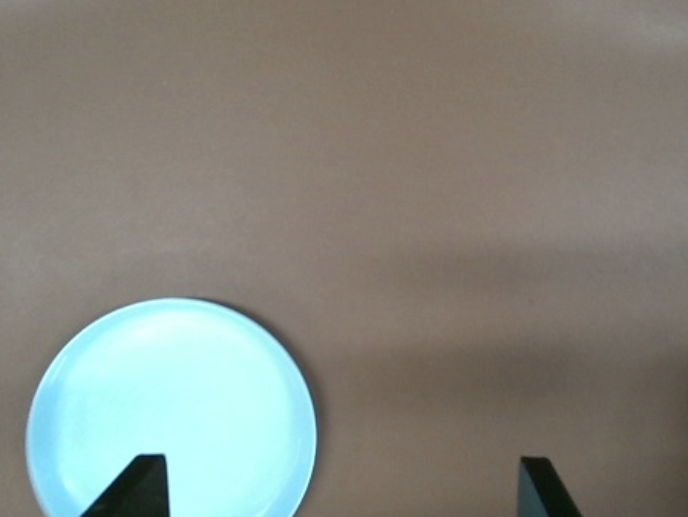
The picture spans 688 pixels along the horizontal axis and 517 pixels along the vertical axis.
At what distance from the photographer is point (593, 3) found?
16.38 inches

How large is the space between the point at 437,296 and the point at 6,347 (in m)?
0.293

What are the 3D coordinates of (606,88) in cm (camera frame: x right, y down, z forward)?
(18.8, -12.2, 41.6)

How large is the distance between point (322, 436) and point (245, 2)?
0.303 metres

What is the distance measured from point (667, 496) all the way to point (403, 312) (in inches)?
9.34

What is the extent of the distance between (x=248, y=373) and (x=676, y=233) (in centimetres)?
32.0

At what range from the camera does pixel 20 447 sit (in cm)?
40.9

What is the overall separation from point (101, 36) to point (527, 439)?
405 millimetres

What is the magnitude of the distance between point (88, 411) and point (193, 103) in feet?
0.716

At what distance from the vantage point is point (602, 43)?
416mm

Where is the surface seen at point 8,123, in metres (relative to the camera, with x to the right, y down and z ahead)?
(-0.224, -0.090, 0.410)

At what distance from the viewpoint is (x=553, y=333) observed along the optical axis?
0.415m

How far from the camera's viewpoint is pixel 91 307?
16.14 inches

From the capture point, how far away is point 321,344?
412 millimetres

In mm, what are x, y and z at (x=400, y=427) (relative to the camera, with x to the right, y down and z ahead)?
(40, 118, 413)

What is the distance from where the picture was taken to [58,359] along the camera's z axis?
1.284 feet

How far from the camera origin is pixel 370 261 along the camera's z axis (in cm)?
41.3

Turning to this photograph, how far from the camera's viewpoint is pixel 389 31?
41.4cm
